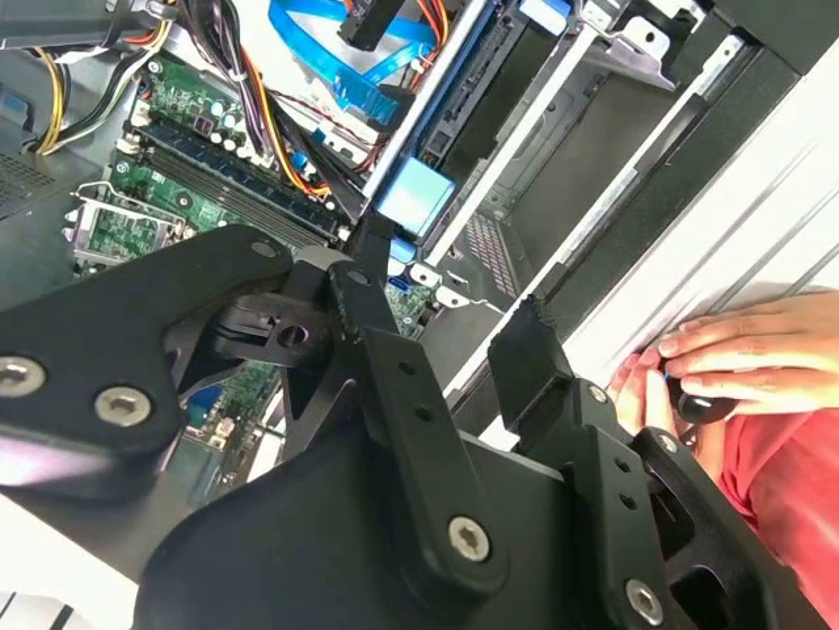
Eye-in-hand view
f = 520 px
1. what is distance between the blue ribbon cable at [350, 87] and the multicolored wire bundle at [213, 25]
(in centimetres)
13.4cm.
